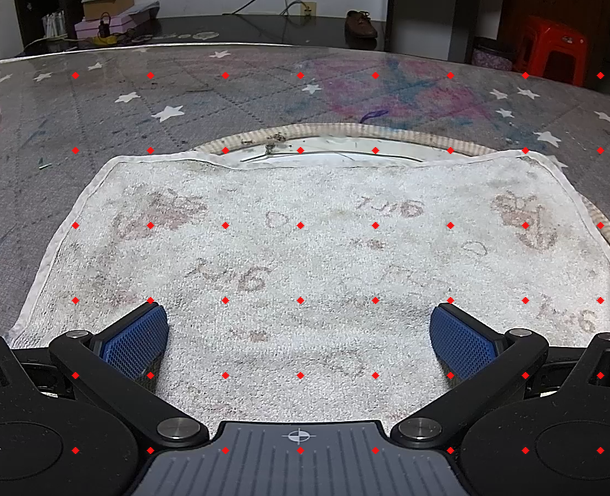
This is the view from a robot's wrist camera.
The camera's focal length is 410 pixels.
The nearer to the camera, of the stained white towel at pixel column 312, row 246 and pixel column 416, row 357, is pixel column 416, row 357.
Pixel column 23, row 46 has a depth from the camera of 176 centimeters.
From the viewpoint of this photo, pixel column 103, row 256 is 18 centimeters away.
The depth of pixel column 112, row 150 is 25 centimeters.
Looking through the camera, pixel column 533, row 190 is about 22 centimeters away.
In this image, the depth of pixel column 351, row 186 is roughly 22 centimeters.
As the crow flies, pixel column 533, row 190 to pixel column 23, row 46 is 261 centimeters.
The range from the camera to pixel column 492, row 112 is 30 centimeters.
